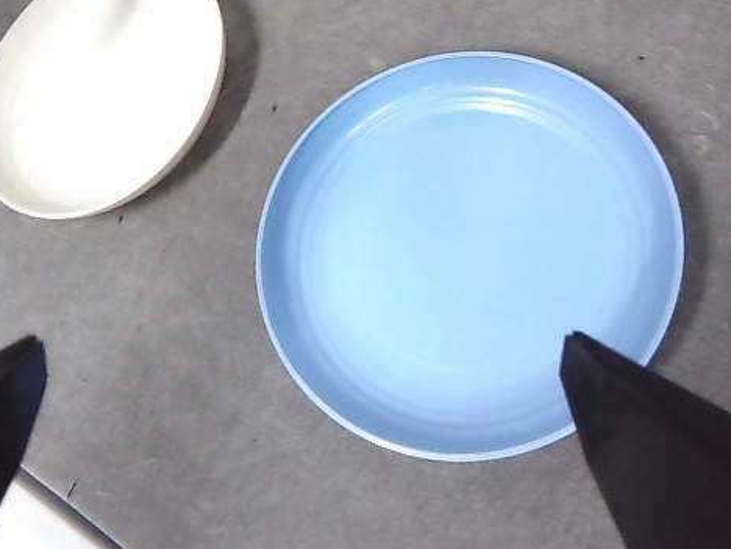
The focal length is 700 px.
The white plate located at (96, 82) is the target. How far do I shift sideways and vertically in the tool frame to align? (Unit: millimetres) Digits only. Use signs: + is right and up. [-147, -40]
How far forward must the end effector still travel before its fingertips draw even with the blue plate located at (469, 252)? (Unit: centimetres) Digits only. 20.9
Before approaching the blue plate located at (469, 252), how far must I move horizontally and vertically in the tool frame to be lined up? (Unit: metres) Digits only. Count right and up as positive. [0.082, -0.084]
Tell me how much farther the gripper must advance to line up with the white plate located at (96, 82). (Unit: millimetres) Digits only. 390
